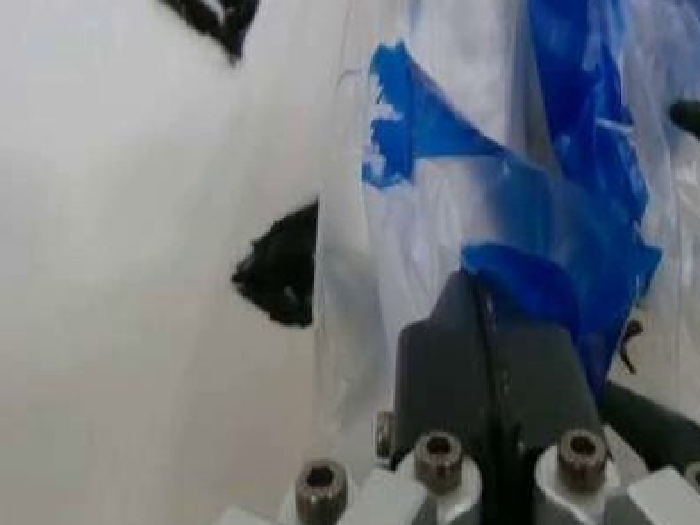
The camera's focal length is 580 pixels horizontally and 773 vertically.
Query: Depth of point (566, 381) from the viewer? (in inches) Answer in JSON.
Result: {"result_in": 4.1}
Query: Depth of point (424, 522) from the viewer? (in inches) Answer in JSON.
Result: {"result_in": 3.1}
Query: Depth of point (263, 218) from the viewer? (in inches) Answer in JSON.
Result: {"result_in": 12.2}
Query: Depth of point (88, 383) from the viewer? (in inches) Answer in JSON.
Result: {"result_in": 12.9}
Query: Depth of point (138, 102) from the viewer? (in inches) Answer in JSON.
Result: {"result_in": 10.7}
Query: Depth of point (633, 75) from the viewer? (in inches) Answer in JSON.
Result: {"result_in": 8.8}
